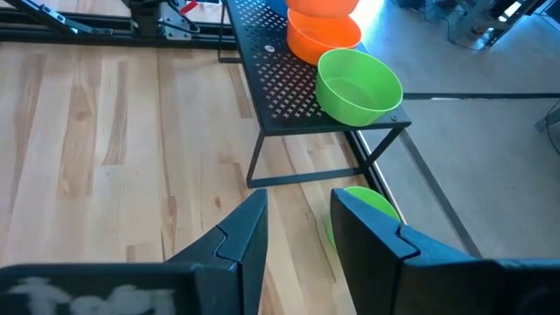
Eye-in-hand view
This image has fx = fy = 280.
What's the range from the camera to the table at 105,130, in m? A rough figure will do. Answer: 0.46 metres.
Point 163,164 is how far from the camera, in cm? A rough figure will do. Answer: 45 centimetres.
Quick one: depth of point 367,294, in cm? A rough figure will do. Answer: 8 centimetres.
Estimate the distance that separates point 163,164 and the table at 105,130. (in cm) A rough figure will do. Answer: 11 centimetres.
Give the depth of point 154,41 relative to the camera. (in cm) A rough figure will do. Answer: 58 centimetres.
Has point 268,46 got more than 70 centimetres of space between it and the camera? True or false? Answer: False.
